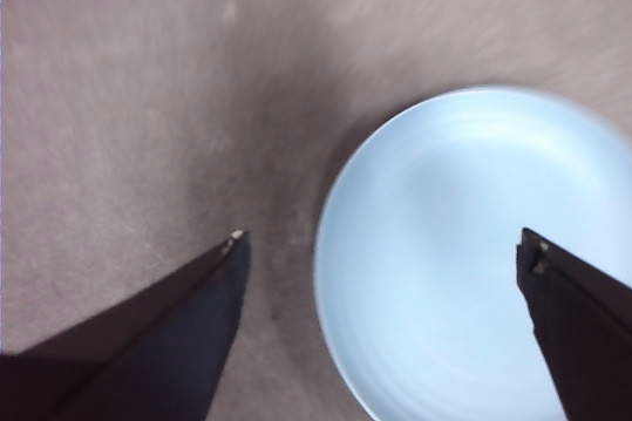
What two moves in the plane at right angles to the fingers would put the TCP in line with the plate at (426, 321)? right by 23 millimeters; down by 119 millimeters
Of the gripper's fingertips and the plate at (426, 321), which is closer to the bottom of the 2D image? the plate at (426, 321)
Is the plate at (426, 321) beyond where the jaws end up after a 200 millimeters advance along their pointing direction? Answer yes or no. no
